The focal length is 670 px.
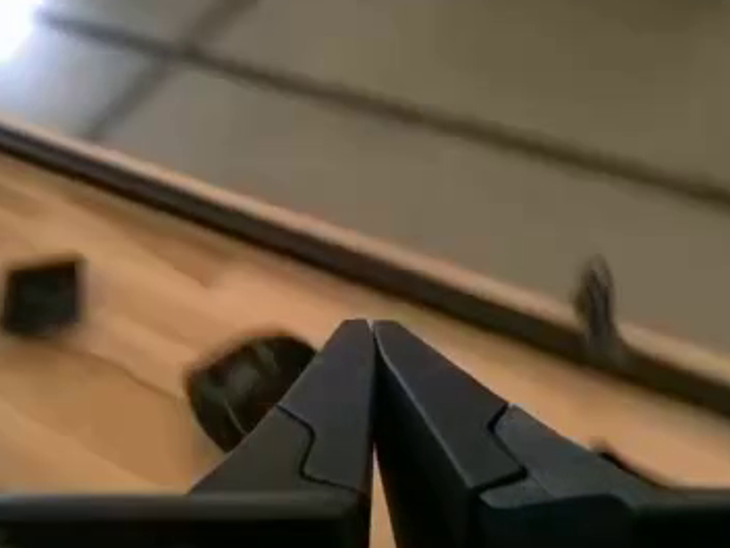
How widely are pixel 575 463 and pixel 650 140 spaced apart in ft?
6.406

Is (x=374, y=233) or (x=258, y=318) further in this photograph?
(x=374, y=233)

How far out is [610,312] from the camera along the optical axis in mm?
438

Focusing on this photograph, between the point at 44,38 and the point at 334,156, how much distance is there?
48.34 inches

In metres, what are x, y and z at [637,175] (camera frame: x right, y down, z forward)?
(0.693, -0.254, 1.757)

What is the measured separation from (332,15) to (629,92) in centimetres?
98.2

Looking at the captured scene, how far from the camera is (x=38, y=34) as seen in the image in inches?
89.32

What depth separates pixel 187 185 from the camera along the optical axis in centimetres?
53.8

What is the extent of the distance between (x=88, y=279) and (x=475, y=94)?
1.650 metres

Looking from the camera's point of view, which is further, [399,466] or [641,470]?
[641,470]

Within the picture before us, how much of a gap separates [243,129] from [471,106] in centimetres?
65.7

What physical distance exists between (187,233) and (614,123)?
162.8 cm

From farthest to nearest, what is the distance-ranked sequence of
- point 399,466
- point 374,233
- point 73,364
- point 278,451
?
point 374,233, point 73,364, point 399,466, point 278,451

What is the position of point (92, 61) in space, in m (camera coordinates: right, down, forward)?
(-0.904, -0.704, 2.146)

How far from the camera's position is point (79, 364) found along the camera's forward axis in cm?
45.7

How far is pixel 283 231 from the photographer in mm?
507

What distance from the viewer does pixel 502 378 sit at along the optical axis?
1.454 ft

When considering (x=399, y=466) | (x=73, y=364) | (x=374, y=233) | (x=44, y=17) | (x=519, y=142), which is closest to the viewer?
(x=399, y=466)

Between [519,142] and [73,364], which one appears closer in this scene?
[73,364]

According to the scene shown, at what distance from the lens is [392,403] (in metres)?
0.087

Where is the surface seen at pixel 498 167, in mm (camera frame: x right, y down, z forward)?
(347, -282, 1786)

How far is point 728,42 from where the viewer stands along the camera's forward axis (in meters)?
2.085

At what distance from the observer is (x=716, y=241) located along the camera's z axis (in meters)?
1.620
